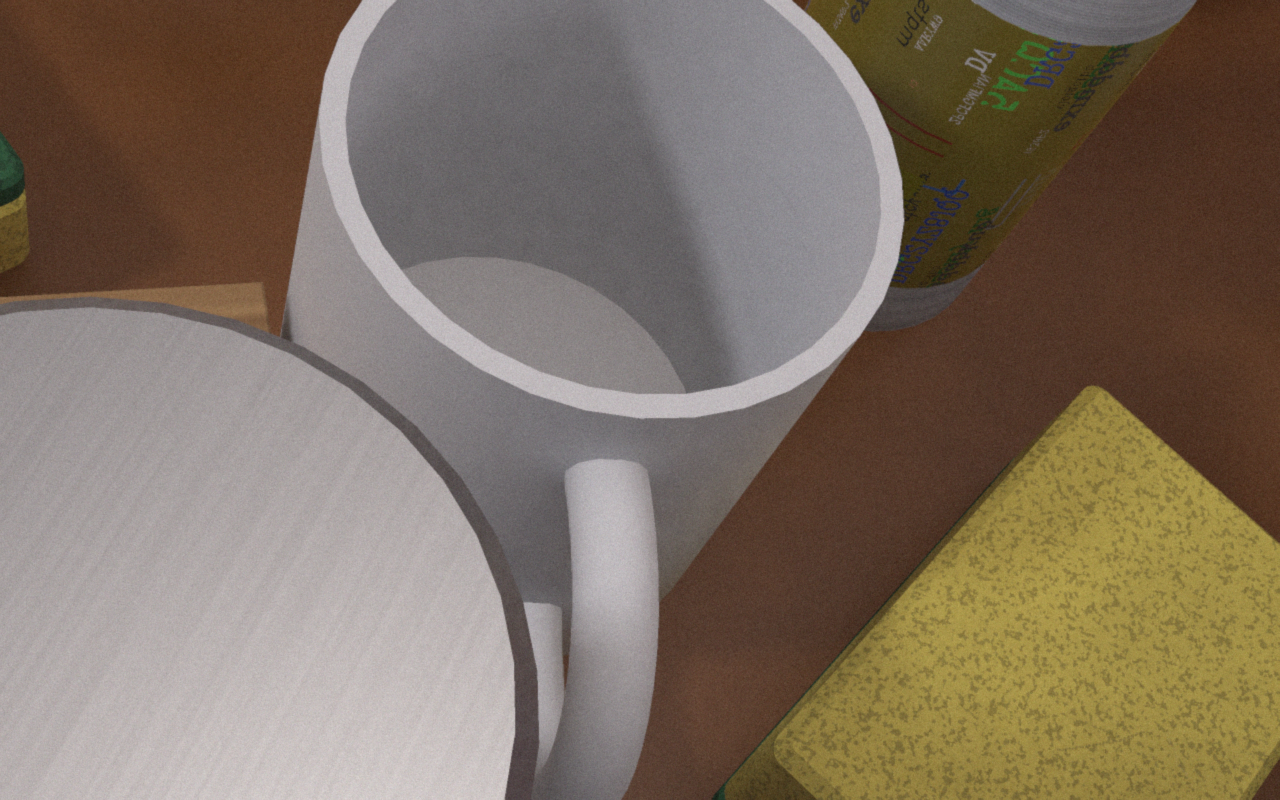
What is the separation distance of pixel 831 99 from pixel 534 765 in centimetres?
13.5

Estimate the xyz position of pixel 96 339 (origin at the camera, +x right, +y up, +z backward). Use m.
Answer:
(-0.036, 0.004, -0.120)

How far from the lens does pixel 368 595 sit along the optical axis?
0.381 ft

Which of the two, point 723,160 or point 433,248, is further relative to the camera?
point 433,248

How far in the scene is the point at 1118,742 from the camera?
0.252 metres

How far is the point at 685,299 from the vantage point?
0.927 ft

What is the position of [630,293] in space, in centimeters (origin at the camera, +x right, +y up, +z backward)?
(-0.2, 1.7, -29.3)

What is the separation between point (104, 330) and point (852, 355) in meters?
0.204

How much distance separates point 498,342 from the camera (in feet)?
0.947

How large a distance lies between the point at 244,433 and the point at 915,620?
0.151m

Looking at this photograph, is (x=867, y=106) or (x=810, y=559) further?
(x=810, y=559)

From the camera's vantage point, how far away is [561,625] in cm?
25.0

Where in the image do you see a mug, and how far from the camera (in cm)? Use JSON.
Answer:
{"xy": [595, 268], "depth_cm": 29.3}

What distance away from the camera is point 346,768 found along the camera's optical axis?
0.363 ft

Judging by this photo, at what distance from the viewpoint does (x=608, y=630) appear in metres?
0.197

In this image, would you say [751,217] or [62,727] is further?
[751,217]

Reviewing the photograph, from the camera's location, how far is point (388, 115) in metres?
0.242

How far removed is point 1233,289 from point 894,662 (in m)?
0.133
